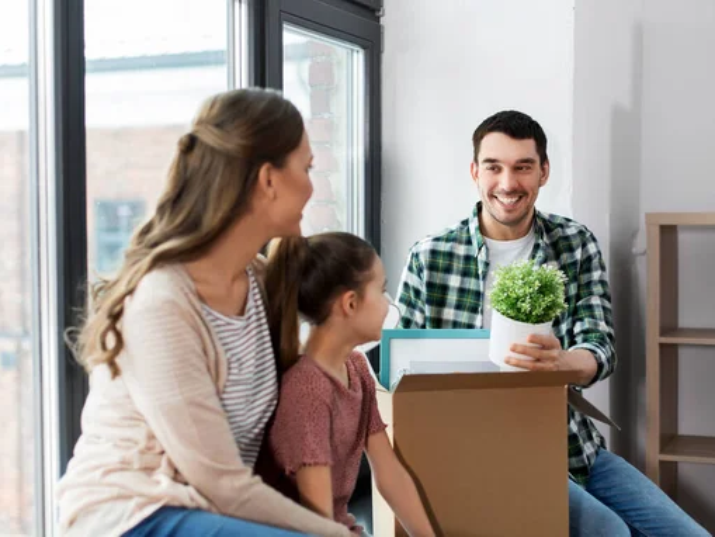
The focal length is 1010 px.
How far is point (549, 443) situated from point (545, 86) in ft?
4.89

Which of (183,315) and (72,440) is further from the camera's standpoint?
(72,440)

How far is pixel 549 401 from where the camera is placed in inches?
67.5

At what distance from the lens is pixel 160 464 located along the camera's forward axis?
4.51 ft

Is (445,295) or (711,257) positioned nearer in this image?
(445,295)

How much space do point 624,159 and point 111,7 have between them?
1.59 m

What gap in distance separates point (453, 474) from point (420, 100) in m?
1.67

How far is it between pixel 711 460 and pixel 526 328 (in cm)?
131

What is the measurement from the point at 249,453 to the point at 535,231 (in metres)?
1.15

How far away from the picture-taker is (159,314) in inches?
52.5

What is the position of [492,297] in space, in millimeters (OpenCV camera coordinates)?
(230, 49, 1727)

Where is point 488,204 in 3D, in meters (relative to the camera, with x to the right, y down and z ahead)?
(0.31, -0.15, 2.39)

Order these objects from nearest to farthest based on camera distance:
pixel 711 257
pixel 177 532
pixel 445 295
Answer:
pixel 177 532
pixel 445 295
pixel 711 257

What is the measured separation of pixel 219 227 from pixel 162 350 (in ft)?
0.63

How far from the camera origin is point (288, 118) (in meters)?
1.44

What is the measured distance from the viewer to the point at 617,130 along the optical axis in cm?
297

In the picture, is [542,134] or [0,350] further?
[542,134]

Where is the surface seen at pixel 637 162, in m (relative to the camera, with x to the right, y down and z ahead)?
(0.83, -0.32, 3.01)

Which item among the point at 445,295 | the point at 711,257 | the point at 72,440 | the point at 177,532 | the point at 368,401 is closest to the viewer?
the point at 177,532

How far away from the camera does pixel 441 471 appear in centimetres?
169

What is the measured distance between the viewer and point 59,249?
1892 millimetres

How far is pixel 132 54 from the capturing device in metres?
2.13

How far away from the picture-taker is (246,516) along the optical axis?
4.57 ft
